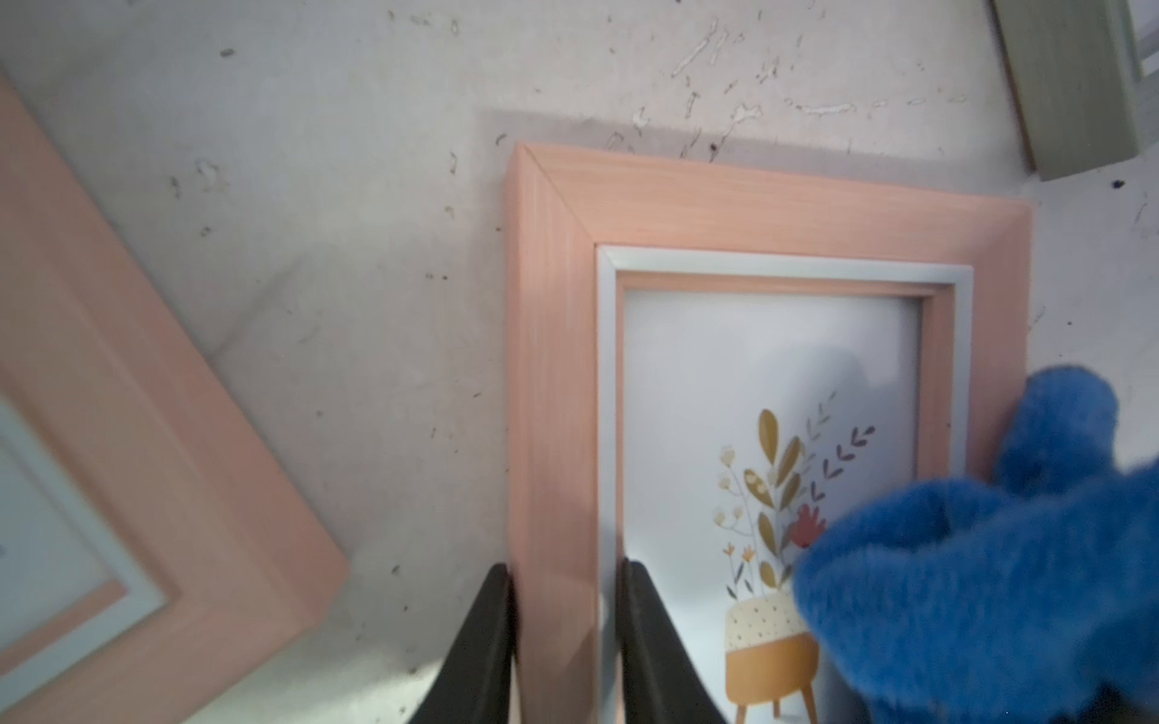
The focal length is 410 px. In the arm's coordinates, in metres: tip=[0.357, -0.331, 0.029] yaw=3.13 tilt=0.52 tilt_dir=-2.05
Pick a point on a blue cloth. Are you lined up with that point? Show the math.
Blue cloth: at (980, 596)
Where the gripper would land: (574, 586)
Gap right in the picture ≈ 0.080 m
Gap up in the picture ≈ 0.003 m
Picture right, in the arm's axes = (cos(yaw), sin(yaw)) = (cos(3.13), sin(3.13)) = (-1.000, 0.012)
Picture up, in the arm's axes = (-sin(yaw), cos(yaw)) = (-0.012, -1.000)
Move = gap right × picture right + gap up × picture up = 0.080 × (-1.000, 0.012) + 0.003 × (-0.012, -1.000) = (-0.080, -0.002) m
Target = tip + move = (0.357, -0.331) + (-0.080, -0.002) = (0.277, -0.333) m
Distance to move = √((-0.080)² + (-0.002)²) = 0.080 m
Lined up (within 0.02 m)? 0.080 ≥ 0.02, so no
